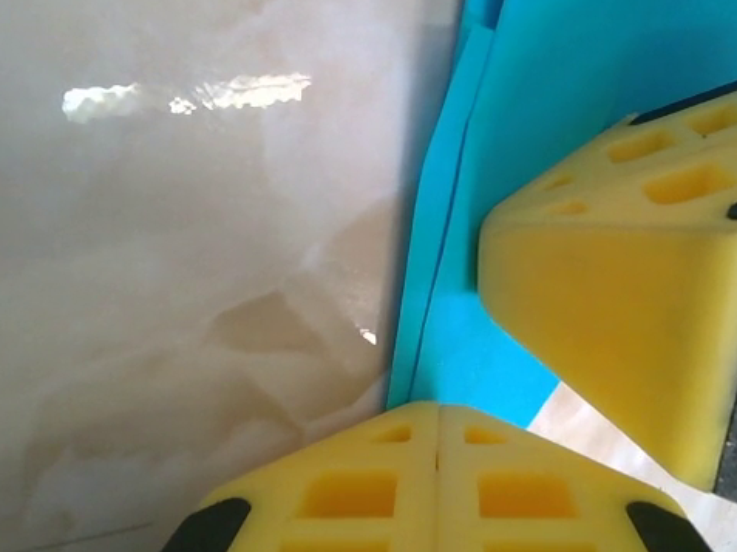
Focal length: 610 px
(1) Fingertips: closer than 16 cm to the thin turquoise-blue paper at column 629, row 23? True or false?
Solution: true
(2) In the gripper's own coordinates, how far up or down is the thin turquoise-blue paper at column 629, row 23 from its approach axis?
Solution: up: 5.5 cm
